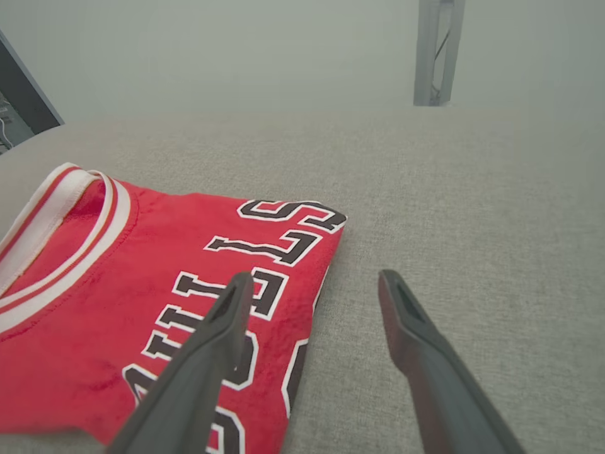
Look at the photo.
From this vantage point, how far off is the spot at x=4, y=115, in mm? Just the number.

1236

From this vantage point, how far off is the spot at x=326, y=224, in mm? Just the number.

186

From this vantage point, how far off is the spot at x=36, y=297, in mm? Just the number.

175

